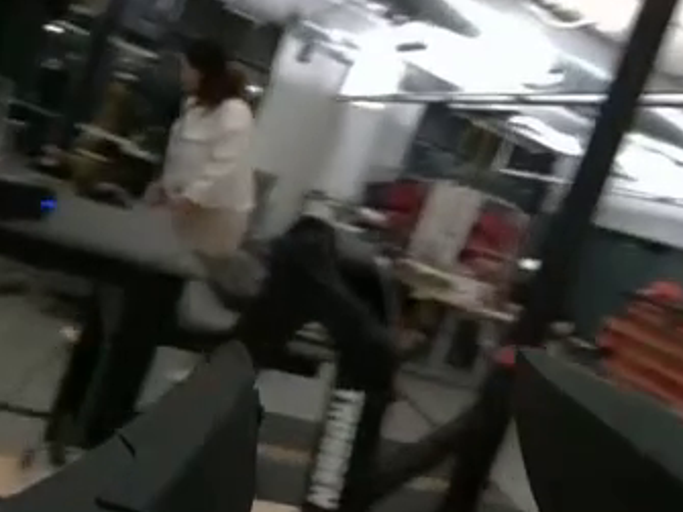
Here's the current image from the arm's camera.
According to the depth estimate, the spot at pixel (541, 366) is 10 cm from the camera.
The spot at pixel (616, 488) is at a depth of 8 cm.
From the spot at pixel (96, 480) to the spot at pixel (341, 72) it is 493 cm.
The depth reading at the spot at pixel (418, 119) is 484 cm.
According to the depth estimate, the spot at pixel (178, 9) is 465 cm from the camera.
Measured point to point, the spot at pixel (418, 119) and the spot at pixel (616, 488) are 490 cm apart.
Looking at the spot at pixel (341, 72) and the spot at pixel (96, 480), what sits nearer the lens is the spot at pixel (96, 480).
